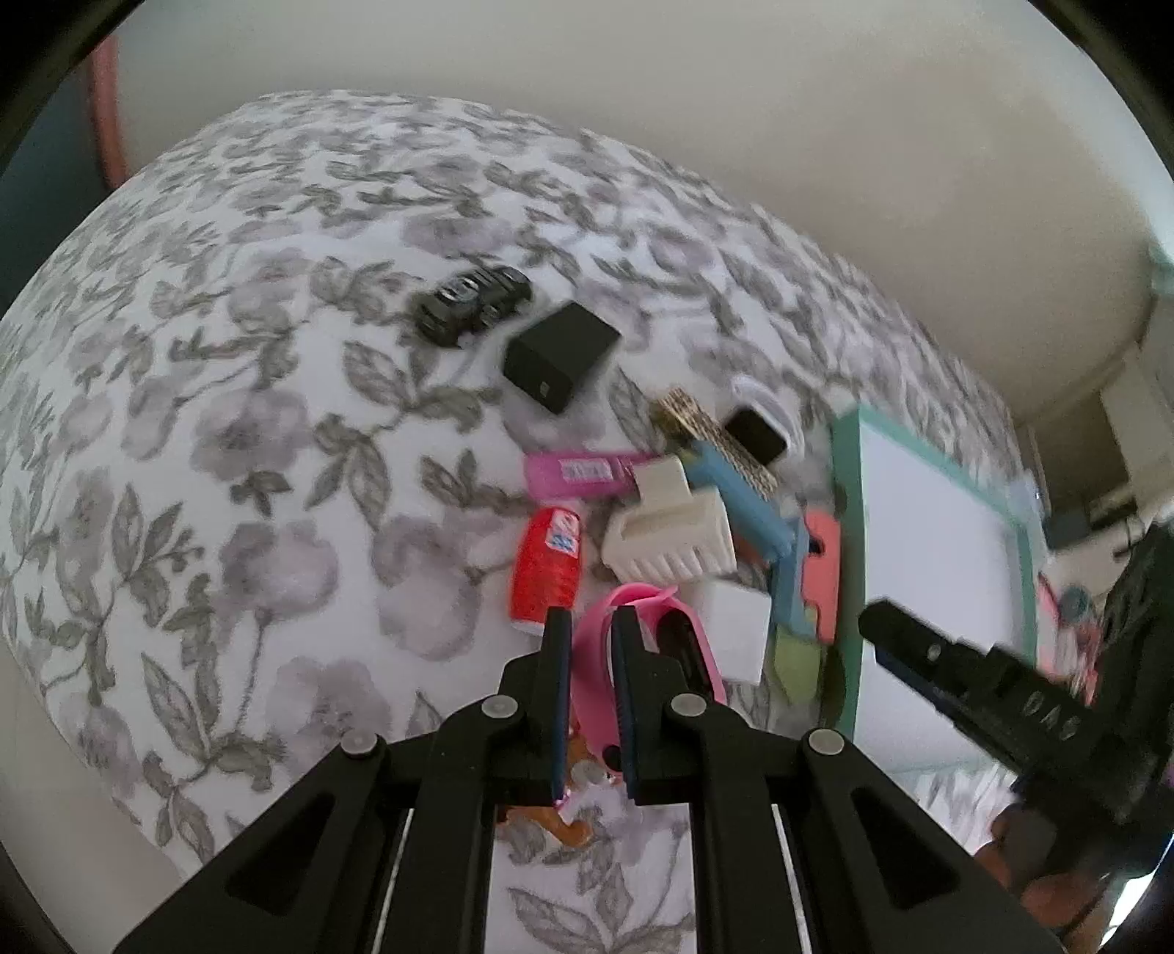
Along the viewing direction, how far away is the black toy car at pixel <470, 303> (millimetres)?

Around 215 mm.

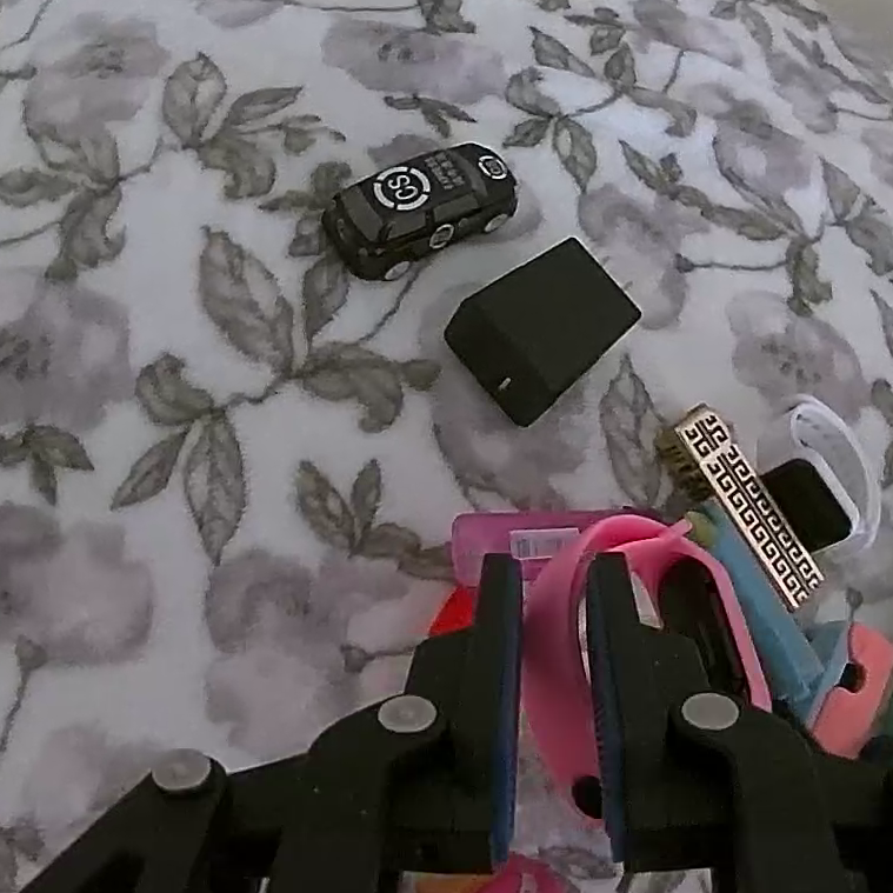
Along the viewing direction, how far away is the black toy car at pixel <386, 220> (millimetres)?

Around 223 mm.

